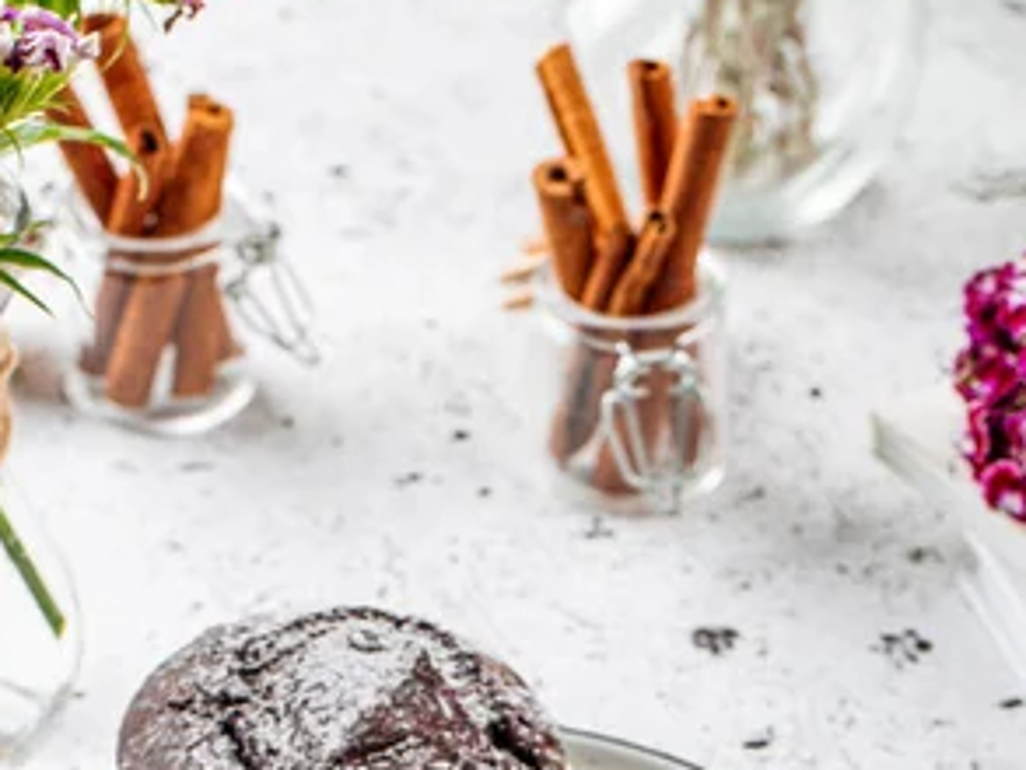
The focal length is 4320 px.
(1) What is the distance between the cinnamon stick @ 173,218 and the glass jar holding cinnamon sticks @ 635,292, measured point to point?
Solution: approx. 0.112 m
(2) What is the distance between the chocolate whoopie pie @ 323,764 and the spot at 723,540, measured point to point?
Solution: approx. 0.210 m
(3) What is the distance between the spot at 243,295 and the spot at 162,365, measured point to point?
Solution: approx. 0.027 m
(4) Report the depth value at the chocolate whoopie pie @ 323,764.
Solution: approx. 0.832 m
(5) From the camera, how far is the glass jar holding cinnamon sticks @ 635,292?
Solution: approx. 0.996 m
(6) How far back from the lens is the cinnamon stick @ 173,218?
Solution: approx. 1.020 m
